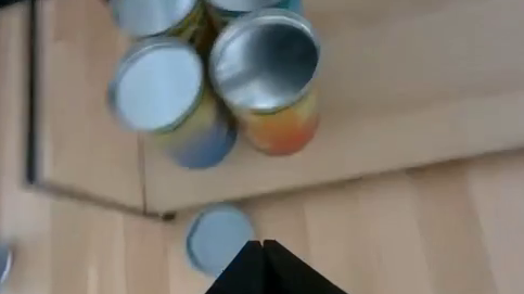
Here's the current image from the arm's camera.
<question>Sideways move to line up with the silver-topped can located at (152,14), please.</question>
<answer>Something like 0.062 metres left.</answer>
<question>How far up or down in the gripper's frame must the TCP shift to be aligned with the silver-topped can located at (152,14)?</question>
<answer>Shift 0.089 metres up.</answer>
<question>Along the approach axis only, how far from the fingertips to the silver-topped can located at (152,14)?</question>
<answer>0.173 metres.</answer>
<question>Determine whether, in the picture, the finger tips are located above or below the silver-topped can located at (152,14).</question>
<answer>In the picture, the finger tips are below the silver-topped can located at (152,14).</answer>
